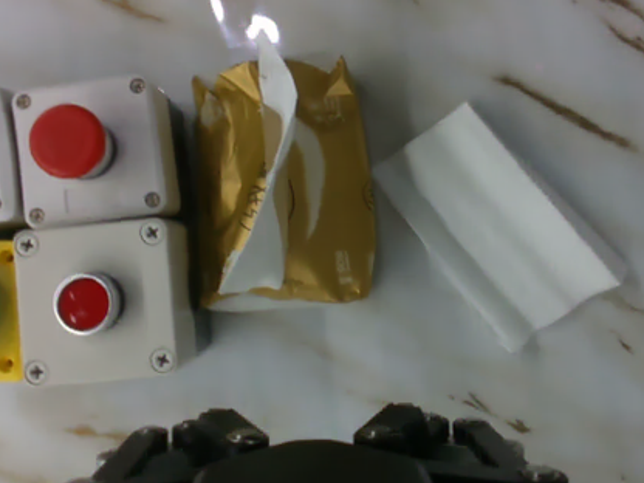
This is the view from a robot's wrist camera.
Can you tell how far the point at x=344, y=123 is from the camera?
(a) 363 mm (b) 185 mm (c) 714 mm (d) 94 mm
a
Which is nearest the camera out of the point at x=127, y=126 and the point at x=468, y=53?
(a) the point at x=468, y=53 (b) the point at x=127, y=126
b
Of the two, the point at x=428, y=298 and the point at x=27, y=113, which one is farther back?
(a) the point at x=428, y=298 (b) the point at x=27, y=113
a
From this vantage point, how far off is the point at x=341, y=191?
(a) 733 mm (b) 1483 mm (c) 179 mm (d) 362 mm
d
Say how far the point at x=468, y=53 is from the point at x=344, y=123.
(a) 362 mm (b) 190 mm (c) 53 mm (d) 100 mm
d
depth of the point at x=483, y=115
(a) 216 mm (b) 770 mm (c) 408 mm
c
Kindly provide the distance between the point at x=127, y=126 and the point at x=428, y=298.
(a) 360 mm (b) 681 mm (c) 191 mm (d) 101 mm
c
